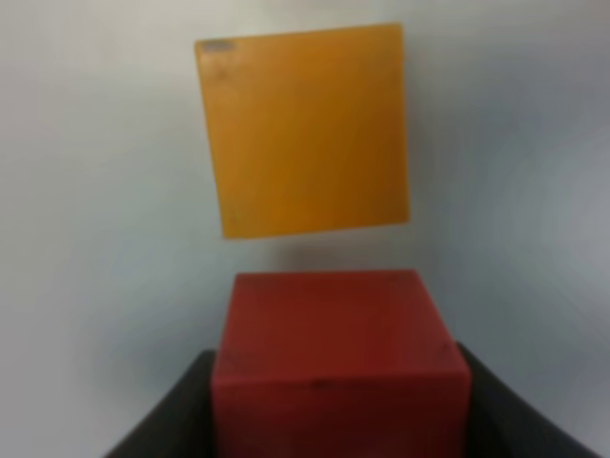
### So how far away from us is point [329, 260] in this picture?
About 18.0 centimeters from the camera.

### Need depth of point [461, 433] from the camera.
That's 11.3 centimeters.

### ok so point [464, 403] and point [42, 175], which one is further away from the camera in this shot
Point [42, 175] is the more distant one.

### How far is point [300, 380] from me, looking through this camera?
It's 10.7 centimeters away.

### Depth estimate for point [518, 76], please.
Point [518, 76] sits about 16.5 centimeters away.

### I want to know how far point [510, 114] is from the camera.
About 16.8 centimeters.

